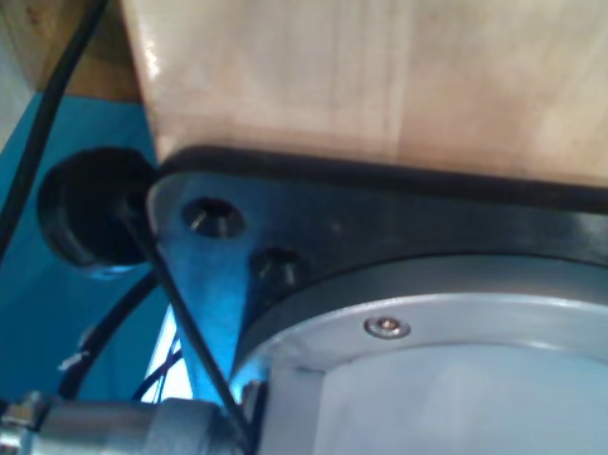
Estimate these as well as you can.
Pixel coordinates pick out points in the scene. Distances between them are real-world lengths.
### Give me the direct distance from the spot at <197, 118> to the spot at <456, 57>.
4.2 cm

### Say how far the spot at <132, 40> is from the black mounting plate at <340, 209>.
4.0 cm

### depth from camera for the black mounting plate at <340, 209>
12.2 cm

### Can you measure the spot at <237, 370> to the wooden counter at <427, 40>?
7.8 cm

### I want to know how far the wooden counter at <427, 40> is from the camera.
10.2 cm

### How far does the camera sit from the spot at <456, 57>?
10.4 cm

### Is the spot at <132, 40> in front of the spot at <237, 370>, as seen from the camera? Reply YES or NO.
YES

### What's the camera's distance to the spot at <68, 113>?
103.6 cm

